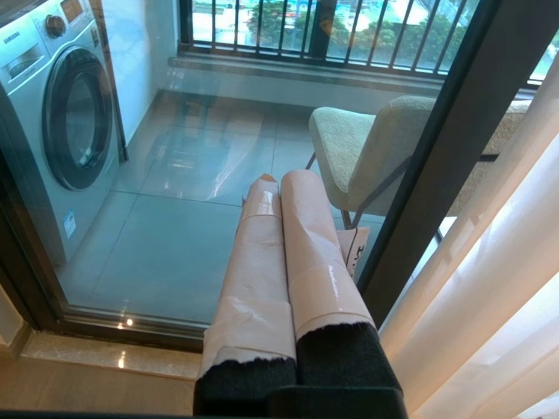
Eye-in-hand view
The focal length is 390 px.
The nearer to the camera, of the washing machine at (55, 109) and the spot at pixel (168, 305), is the washing machine at (55, 109).
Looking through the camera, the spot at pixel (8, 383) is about one hundred nine centimetres away.
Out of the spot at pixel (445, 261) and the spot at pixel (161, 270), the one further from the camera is the spot at pixel (161, 270).
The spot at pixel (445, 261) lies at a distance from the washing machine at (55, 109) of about seventy-six centimetres.
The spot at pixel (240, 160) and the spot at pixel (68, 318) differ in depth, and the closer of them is the spot at pixel (240, 160).
